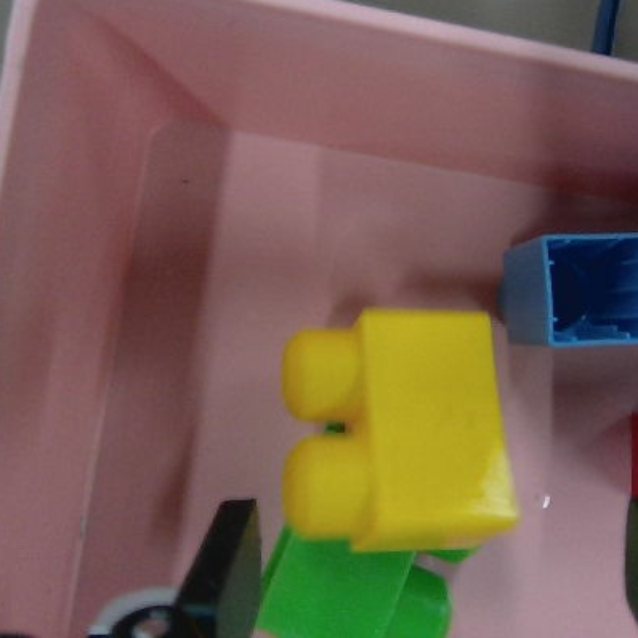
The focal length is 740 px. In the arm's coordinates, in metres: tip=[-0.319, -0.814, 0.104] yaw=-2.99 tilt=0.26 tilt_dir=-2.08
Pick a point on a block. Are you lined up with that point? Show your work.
Block: pixel (414, 476)
Spot straight below the gripper: (423, 491)
Gap right in the image ≈ -0.002 m
Gap up in the image ≈ 0.003 m
Image right, in the arm's axes = (cos(yaw), sin(yaw)) = (cos(-2.99), sin(-2.99)) = (-0.989, -0.151)
Image up, in the arm's axes = (-sin(yaw), cos(yaw)) = (0.151, -0.989)
Move = gap right · image right + gap up · image up = -0.002 · (-0.989, -0.151) + 0.003 · (0.151, -0.989) = (0.002, -0.003) m
Goal = tip + move = (-0.319, -0.814) + (0.002, -0.003) = (-0.317, -0.817) m
Distance to move = √(0.002² + (-0.003)²) = 0.004 m
Lined up (within 0.02 m)? 0.004 < 0.02, so yes
